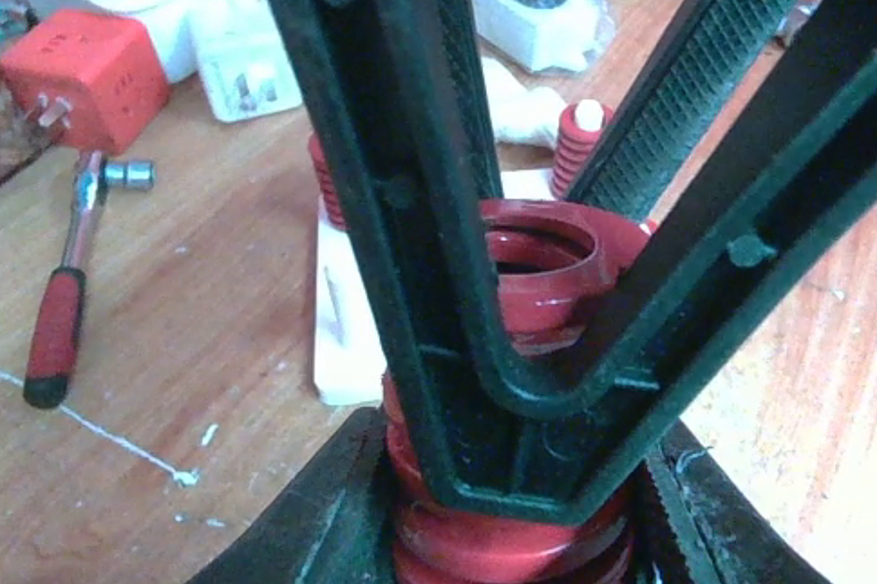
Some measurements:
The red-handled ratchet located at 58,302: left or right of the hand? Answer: left
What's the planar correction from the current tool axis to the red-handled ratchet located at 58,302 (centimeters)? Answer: left by 21.3, down by 11.6
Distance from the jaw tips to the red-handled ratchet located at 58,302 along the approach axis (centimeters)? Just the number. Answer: 19.7
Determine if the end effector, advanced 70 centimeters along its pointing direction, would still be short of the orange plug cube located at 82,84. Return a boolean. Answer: false
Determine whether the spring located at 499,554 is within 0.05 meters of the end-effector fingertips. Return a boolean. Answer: true
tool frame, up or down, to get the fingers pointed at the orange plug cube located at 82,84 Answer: down
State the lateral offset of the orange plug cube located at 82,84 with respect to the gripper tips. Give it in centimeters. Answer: left by 23.7
